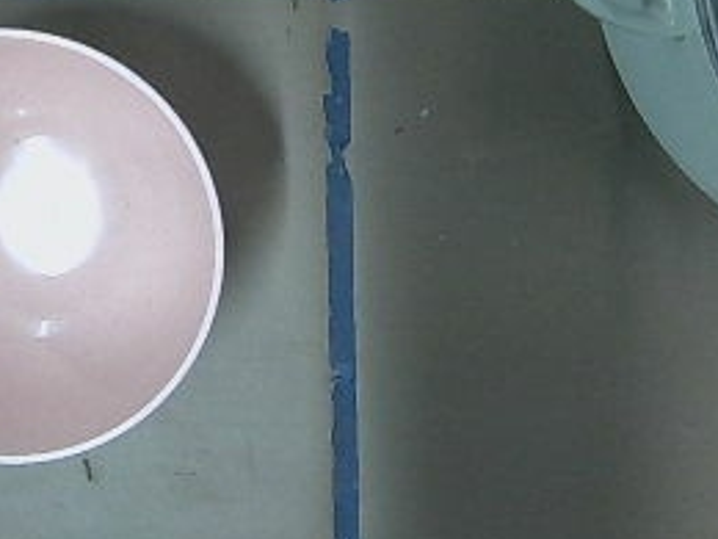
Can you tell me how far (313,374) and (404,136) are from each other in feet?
0.328

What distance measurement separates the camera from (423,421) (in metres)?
0.516

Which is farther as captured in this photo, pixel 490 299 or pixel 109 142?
pixel 490 299

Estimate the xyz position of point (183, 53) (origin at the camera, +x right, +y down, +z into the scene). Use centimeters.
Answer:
(-6.7, -8.2, 48.4)

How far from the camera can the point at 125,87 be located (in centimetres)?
42.9

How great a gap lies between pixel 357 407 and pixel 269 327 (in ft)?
0.153

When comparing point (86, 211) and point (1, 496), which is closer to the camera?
point (86, 211)

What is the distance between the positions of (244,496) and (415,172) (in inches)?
5.74

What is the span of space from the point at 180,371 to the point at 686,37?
19.1 cm

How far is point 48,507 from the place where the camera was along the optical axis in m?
0.520

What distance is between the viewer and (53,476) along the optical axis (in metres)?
0.518

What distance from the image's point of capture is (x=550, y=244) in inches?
19.80

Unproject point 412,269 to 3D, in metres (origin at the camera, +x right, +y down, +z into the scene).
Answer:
(0.020, 0.000, 0.504)

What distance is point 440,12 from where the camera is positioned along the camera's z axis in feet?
1.585

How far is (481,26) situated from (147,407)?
0.189 meters

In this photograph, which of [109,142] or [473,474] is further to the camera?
[473,474]

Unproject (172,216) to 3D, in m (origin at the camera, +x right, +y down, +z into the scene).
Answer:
(-0.068, -0.019, 0.468)

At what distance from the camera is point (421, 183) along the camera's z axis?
497 mm

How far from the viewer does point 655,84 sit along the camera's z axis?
424 mm

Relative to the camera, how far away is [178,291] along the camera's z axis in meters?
0.460

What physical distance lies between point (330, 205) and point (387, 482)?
0.112 meters
